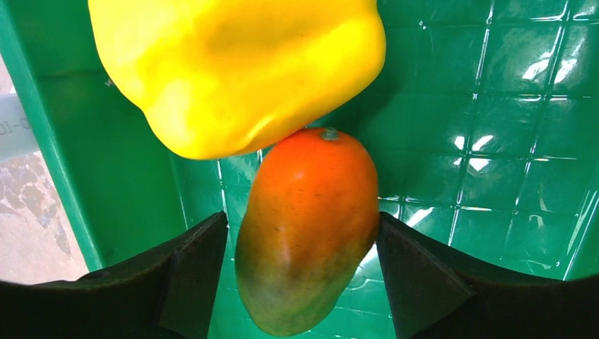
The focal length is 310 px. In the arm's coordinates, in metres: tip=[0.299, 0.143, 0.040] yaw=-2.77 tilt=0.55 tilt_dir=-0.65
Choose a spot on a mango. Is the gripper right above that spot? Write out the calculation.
Mango: at (311, 268)
Going straight down, the gripper lands at: (301, 227)
Offset right in the picture ≈ 0.015 m
Offset up in the picture ≈ 0.005 m, after correcting for the viewing angle (in raw pixels, the point is below the landing spot)
Picture right, in the arm's axes = (cos(yaw), sin(yaw)) = (cos(-2.77), sin(-2.77)) = (-0.932, -0.363)
Picture up, in the arm's axes = (-sin(yaw), cos(yaw)) = (0.363, -0.932)
Move = offset right × picture right + offset up × picture up = 0.015 × (-0.932, -0.363) + 0.005 × (0.363, -0.932) = (-0.012, -0.010) m
Target = tip + move = (0.299, 0.143) + (-0.012, -0.010) = (0.287, 0.133) m
Length of the move = √((-0.012)² + (-0.010)²) = 0.016 m
Lined up (within 0.02 m)? 0.016 < 0.02, so yes
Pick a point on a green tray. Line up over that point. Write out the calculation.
Green tray: at (494, 141)
Going straight down, the gripper lands at: (301, 227)
Offset right in the picture ≈ 0.083 m
Offset up in the picture ≈ 0.042 m
Picture right, in the arm's axes = (cos(yaw), sin(yaw)) = (cos(-2.77), sin(-2.77)) = (-0.932, -0.363)
Picture up, in the arm's axes = (-sin(yaw), cos(yaw)) = (0.363, -0.932)
Move = offset right × picture right + offset up × picture up = 0.083 × (-0.932, -0.363) + 0.042 × (0.363, -0.932) = (-0.062, -0.069) m
Target = tip + move = (0.299, 0.143) + (-0.062, -0.069) = (0.237, 0.074) m
Length of the move = √((-0.062)² + (-0.069)²) = 0.093 m
Already lined up (within 0.02 m)? 0.093 ≥ 0.02, so no
